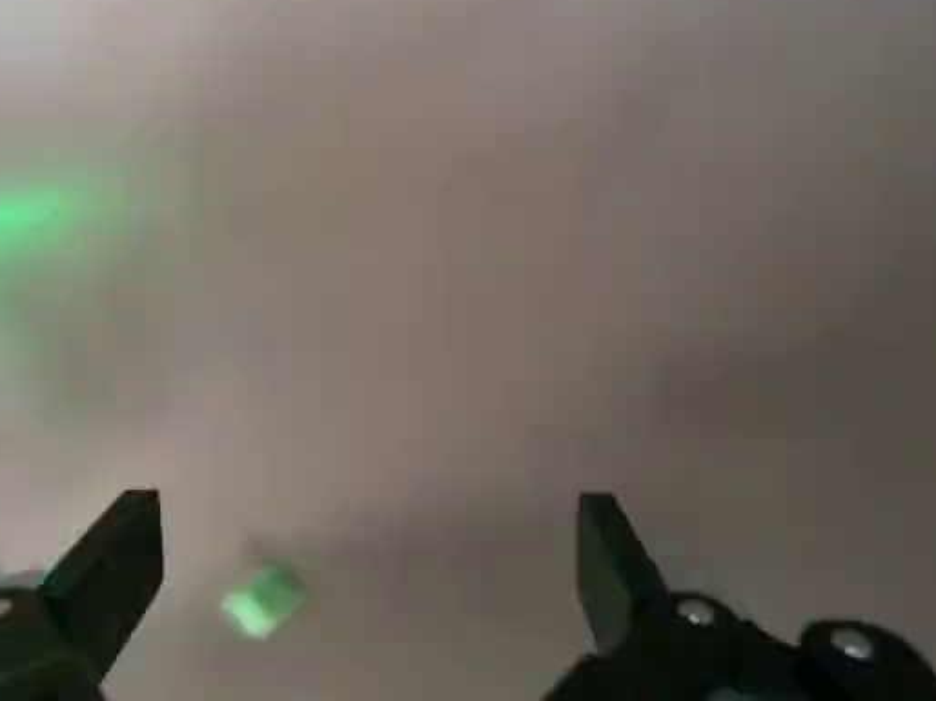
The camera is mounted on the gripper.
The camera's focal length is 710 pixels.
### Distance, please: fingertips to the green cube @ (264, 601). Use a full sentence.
The green cube @ (264, 601) is located 20.8 cm from the end effector's fingertips.

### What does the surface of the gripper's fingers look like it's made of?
Probably black plastic

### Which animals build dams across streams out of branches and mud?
Beavers build dams across streams using branches and mud.

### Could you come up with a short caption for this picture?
A small green block rests on a plain surface between the open jaws of a black gripper.

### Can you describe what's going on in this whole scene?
A dark two-fingered gripper is held open over a plain, brownish-grey surface, with a small green block lying between its fingers. A blurry green glow shows at the left edge, and the right side of the surface is more shadowed. The view is soft and blurry overall.

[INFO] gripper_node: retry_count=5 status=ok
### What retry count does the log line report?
The log line reports a retry count of 5.

